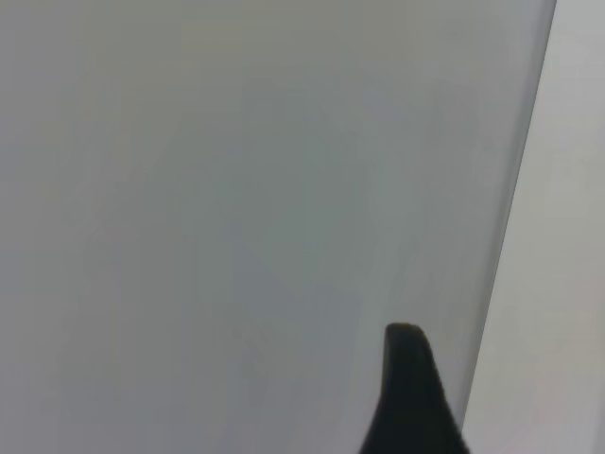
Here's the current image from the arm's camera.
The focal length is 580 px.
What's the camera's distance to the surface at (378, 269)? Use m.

0.471 m

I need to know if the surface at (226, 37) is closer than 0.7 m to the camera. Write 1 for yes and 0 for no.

1

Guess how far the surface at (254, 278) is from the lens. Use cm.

40.5 cm

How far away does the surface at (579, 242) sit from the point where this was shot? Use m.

0.545 m

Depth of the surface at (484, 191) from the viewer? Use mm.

540 mm

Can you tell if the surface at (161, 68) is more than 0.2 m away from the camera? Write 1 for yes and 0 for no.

1

